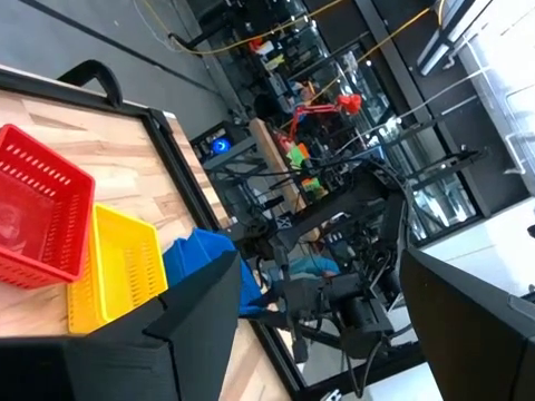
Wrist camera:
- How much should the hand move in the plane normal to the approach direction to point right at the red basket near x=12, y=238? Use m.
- 0.306 metres left, 0.110 metres down
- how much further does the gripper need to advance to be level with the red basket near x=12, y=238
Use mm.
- 250 millimetres
